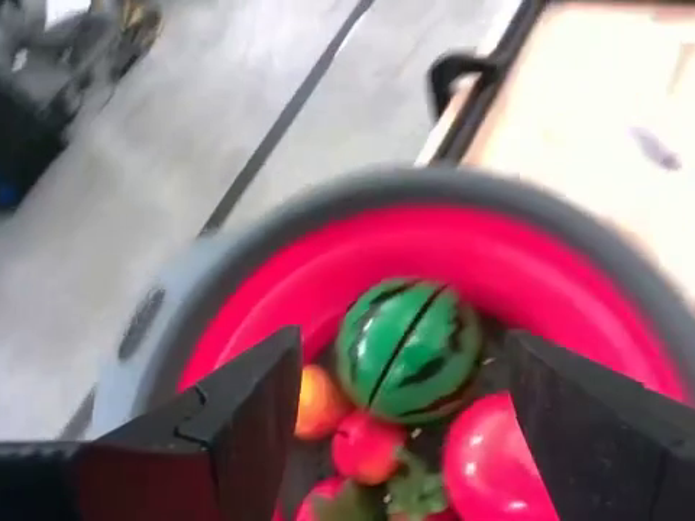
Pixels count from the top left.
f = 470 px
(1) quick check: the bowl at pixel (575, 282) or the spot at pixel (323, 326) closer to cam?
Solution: the bowl at pixel (575, 282)
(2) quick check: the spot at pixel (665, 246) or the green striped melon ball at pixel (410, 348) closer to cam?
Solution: the green striped melon ball at pixel (410, 348)
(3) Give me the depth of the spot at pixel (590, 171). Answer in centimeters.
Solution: around 39.1 cm
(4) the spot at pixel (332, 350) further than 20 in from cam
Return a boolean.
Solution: false
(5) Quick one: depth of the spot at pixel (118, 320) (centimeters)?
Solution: around 164.7 cm
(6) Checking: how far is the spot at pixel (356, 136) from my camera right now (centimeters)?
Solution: around 165.8 cm
